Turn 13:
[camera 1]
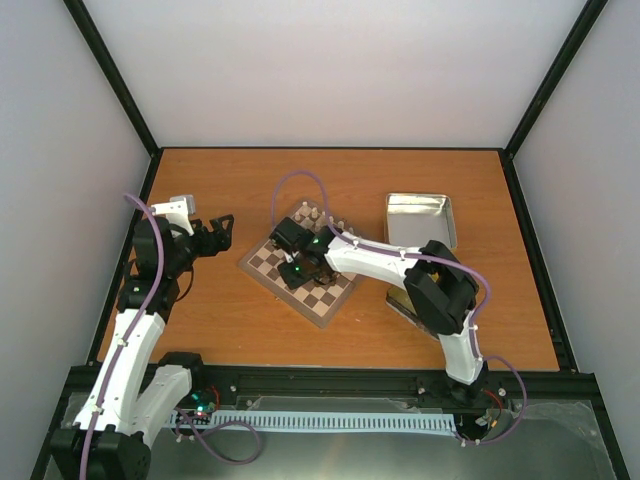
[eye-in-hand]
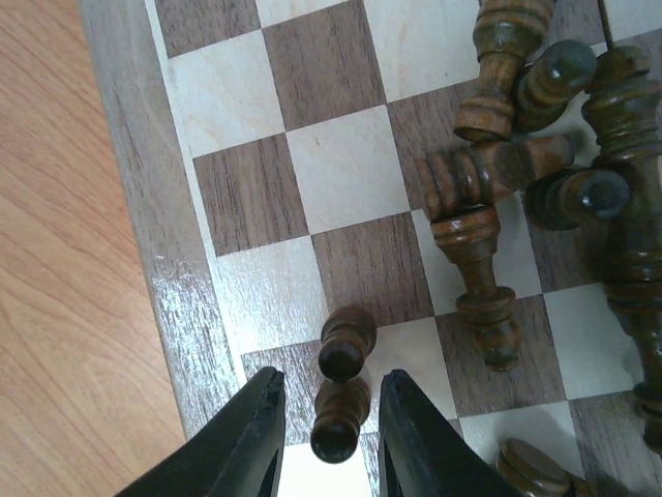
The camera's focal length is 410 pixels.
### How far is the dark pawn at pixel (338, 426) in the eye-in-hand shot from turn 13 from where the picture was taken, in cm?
8.7

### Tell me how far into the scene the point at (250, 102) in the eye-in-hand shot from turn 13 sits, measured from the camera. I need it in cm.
11.8

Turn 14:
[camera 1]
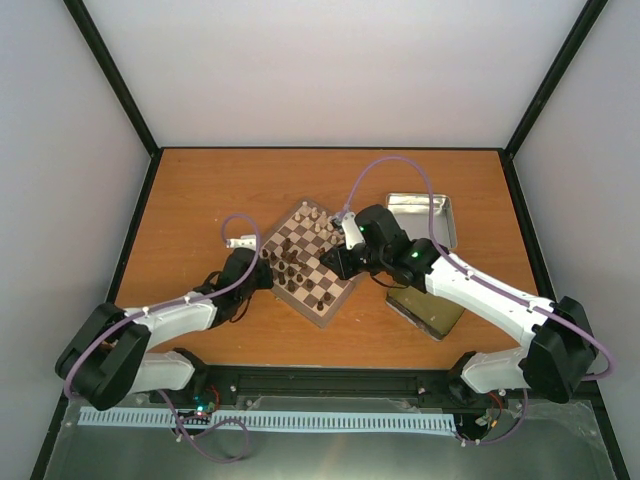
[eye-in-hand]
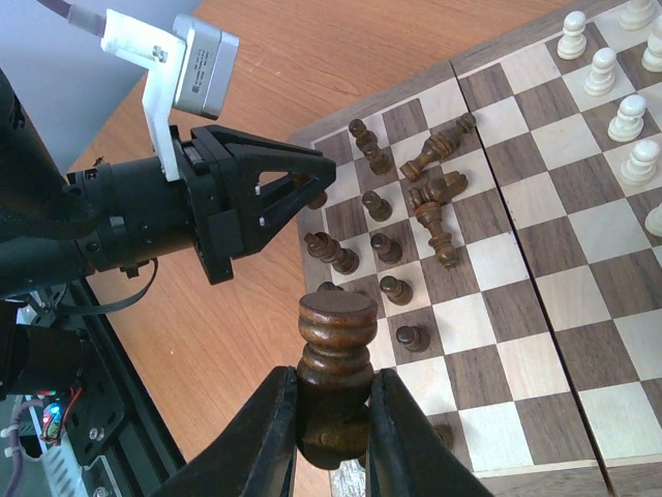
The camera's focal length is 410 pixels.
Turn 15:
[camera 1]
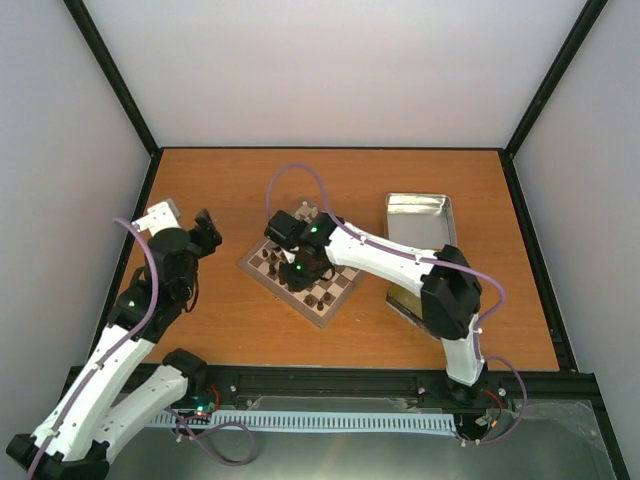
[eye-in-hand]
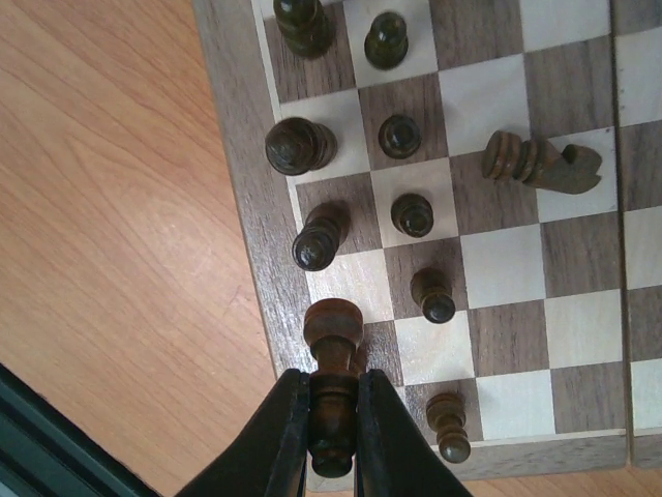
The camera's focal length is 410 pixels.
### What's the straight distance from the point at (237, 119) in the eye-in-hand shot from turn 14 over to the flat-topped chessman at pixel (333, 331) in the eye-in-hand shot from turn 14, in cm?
38.9

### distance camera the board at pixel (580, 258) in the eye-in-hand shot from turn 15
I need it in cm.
15.4

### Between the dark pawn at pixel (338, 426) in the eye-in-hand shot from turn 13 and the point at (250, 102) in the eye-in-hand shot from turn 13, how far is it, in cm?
9.0

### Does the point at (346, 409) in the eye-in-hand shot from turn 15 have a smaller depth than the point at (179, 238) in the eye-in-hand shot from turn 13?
yes

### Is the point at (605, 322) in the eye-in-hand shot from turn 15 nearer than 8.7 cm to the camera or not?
no

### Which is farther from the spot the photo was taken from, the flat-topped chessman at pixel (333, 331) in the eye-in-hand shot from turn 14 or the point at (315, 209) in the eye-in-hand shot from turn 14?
point at (315, 209) in the eye-in-hand shot from turn 14

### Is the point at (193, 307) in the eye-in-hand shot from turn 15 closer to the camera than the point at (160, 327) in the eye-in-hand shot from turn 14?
yes

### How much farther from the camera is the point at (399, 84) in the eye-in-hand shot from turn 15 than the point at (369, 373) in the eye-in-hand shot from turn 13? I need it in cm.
2.9

